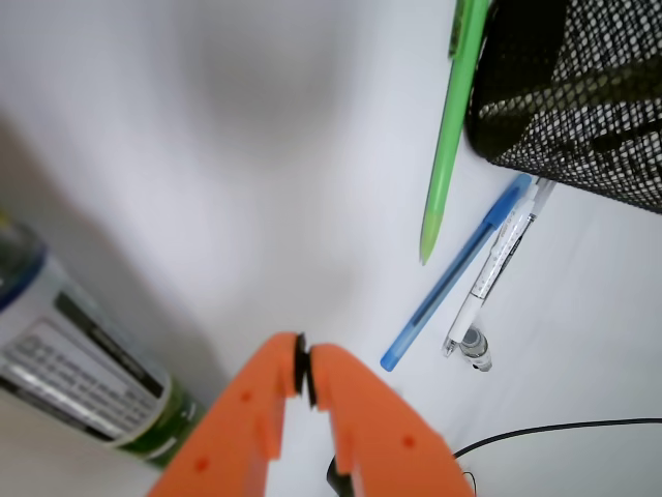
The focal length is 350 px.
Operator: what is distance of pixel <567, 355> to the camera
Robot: 0.543 m.
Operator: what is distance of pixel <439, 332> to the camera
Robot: 0.253 m.
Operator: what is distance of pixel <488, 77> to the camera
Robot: 0.133 m.
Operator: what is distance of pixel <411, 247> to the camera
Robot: 0.168 m.
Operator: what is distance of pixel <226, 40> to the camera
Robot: 0.074 m.
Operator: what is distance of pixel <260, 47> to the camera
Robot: 0.079 m.
